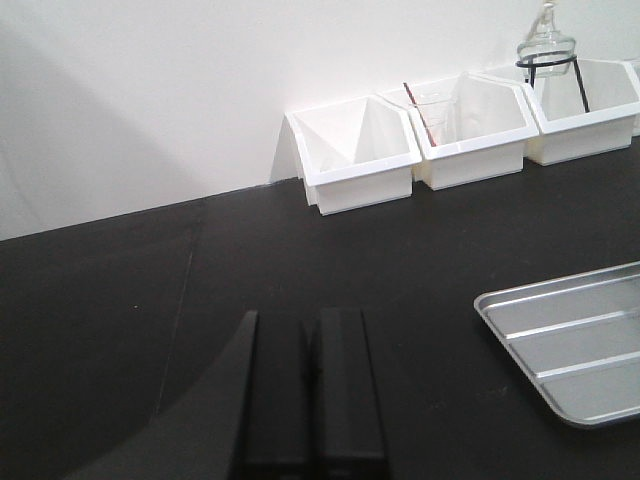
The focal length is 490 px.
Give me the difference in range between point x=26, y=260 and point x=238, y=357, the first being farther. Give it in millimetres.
I'd say 637 millimeters.
